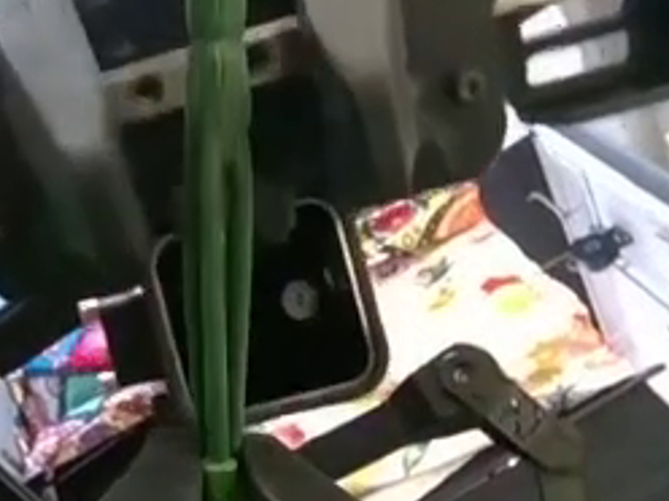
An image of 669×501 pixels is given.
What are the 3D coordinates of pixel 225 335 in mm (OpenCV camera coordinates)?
(-12, 9, 95)

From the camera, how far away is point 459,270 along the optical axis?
2.686 m

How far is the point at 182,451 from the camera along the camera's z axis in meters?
0.095

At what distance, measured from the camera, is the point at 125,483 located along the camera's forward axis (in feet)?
0.277

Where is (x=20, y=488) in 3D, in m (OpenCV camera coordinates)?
(-0.271, 0.208, 0.713)

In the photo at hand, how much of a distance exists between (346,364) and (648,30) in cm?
8.9

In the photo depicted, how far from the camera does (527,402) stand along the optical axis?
67.5 centimetres

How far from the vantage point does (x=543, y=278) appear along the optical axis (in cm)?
256.1

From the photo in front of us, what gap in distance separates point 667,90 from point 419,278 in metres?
2.538

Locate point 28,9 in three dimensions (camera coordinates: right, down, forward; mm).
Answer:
(-48, -38, 134)

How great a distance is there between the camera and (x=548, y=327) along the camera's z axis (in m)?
2.451

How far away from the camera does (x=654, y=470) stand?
2123mm

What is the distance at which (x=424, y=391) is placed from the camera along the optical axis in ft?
2.190

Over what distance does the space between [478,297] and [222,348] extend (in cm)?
253.7

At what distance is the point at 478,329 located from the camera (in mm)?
2516
